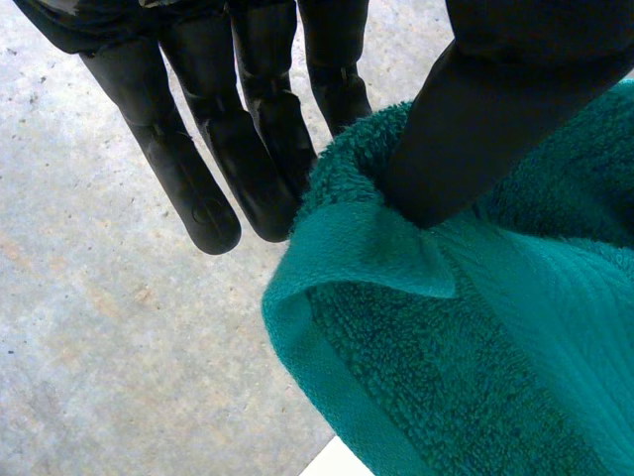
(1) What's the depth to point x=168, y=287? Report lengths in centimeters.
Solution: Roughly 65.8 centimeters from the viewpoint.
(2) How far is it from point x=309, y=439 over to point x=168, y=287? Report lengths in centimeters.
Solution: About 36.2 centimeters.
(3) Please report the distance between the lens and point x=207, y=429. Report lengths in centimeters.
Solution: Looks like 64.4 centimeters.
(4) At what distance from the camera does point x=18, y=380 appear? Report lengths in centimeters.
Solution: Roughly 59.0 centimeters.
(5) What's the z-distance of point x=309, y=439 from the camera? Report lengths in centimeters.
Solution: It's roughly 68.0 centimeters from the lens.
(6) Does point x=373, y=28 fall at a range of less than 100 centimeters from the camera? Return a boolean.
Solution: True
